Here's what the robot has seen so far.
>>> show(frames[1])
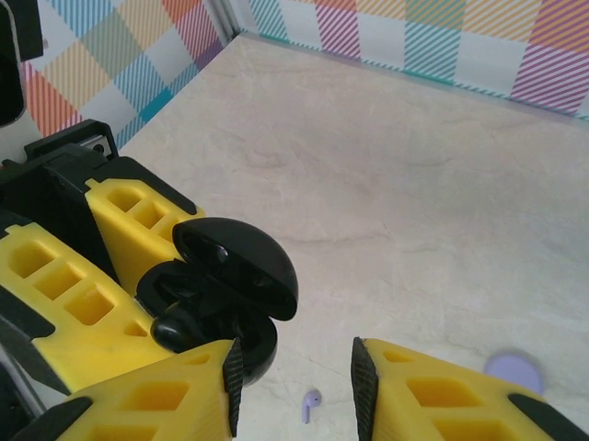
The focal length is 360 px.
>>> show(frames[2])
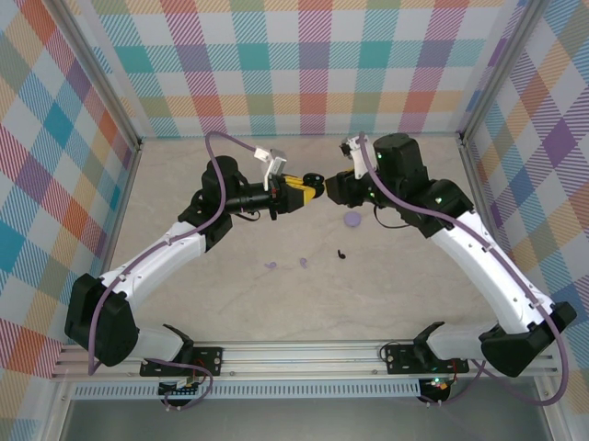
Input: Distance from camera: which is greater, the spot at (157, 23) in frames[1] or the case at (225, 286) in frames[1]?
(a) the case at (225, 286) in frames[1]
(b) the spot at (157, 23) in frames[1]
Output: (b)
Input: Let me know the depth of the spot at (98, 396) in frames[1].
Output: 0.06 m
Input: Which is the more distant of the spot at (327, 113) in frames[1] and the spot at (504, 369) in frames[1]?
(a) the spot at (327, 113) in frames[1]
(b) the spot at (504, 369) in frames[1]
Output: (a)
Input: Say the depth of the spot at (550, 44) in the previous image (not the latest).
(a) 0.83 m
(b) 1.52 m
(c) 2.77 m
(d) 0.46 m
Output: (d)
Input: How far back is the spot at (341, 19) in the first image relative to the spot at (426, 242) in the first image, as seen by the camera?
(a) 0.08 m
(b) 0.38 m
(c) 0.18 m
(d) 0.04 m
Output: (c)
